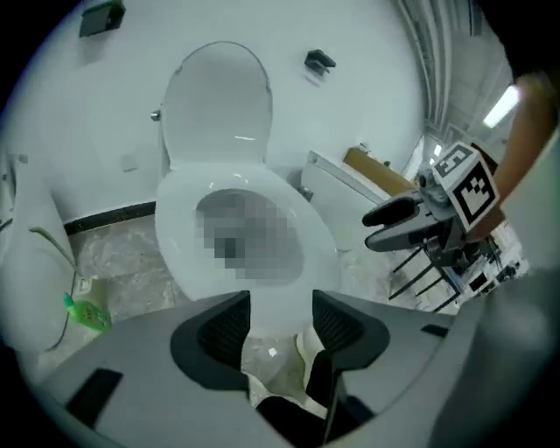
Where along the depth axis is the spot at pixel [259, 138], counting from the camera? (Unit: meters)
About 0.414 m.
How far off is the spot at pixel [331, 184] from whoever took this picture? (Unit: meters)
About 0.765 m.
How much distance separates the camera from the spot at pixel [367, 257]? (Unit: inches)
About 36.9 in.
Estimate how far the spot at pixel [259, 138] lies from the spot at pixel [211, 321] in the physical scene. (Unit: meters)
About 0.509 m.
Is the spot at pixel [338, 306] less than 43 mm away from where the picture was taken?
No.
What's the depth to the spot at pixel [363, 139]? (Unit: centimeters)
About 119.9 cm.
